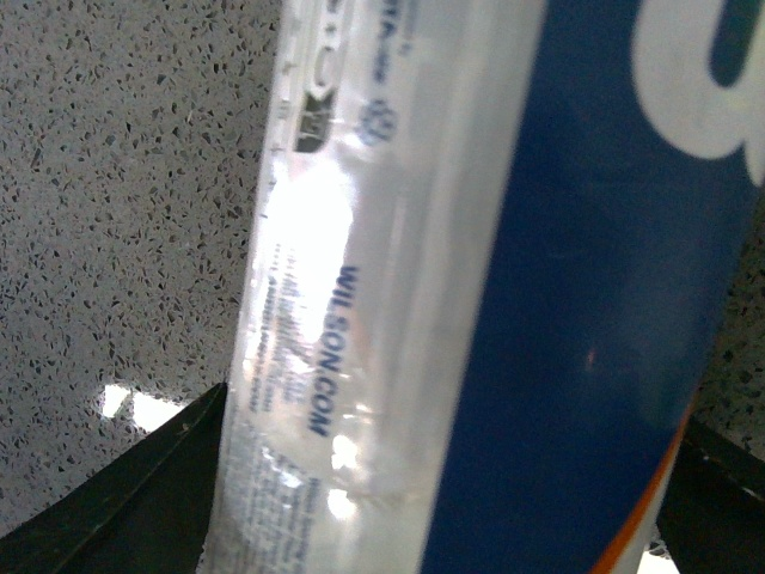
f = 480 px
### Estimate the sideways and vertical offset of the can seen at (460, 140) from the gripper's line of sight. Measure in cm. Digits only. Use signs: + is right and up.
+0.0, +5.9

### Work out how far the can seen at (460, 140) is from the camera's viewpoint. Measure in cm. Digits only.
5.0

